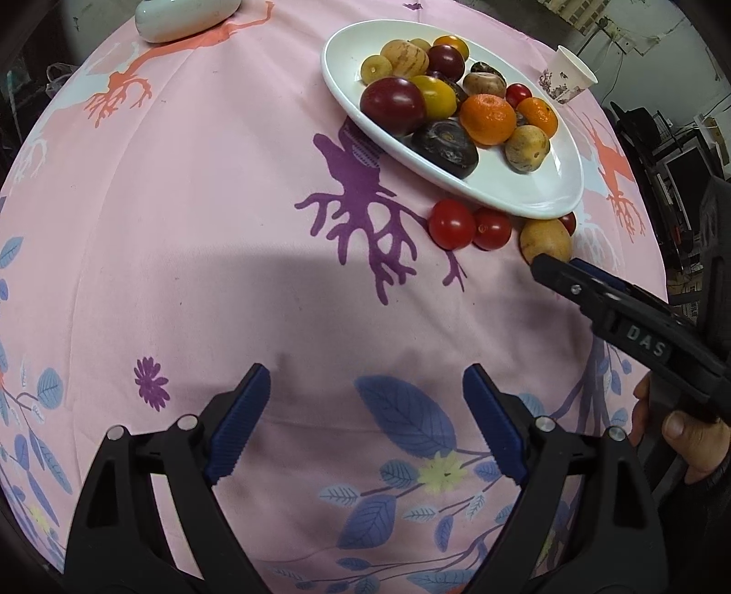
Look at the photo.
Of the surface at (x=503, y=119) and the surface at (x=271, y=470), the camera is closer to the surface at (x=271, y=470).
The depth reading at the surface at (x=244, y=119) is sixteen centimetres.
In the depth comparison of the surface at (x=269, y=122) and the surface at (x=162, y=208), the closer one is the surface at (x=162, y=208).
